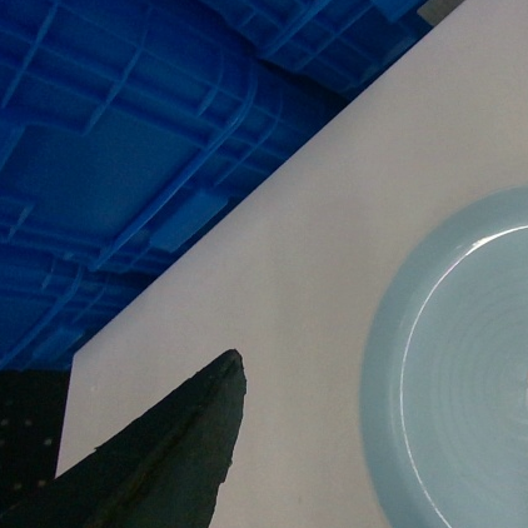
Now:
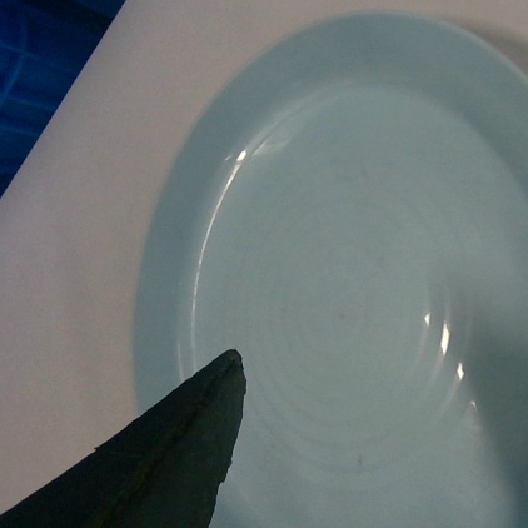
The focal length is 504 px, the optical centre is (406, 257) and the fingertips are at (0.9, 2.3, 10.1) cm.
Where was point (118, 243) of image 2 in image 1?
[333, 281]
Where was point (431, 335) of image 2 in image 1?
out of view
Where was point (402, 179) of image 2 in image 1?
out of view
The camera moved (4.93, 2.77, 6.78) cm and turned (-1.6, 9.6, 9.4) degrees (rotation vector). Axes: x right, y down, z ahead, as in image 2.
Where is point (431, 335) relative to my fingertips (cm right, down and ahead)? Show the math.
In image 1: out of view, so can't triangulate
Estimated depth ≈ 14.8 cm
Right of the camera = (x − centre x) × depth ÷ focal length = (431 − 406) × 14.8 ÷ 504 = 0.7 cm
Down from the camera = (y − centre y) × depth ÷ focal length = (335 − 257) × 14.8 ÷ 504 = 2.3 cm
Offset = (right, down, depth) − fingertips = (0.7, 2.3, 14.8) − (0.9, 2.3, 10.1) = (-0.2, 0.0, 4.7) cm
Would the fingertips close on that exact spot? no
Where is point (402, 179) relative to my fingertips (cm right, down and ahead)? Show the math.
In image 1: out of view, so can't triangulate
Estimated depth ≈ 16.1 cm
Right of the camera = (x − centre x) × depth ÷ focal length = (402 − 406) × 16.1 ÷ 504 = -0.1 cm
Down from the camera = (y − centre y) × depth ÷ focal length = (179 − 257) × 16.1 ÷ 504 = -2.5 cm
Offset = (right, down, depth) − fingertips = (-0.1, -2.5, 16.1) − (0.9, 2.3, 10.1) = (-1.0, -4.8, 6.0) cm
Would the fingertips close on that exact spot? no
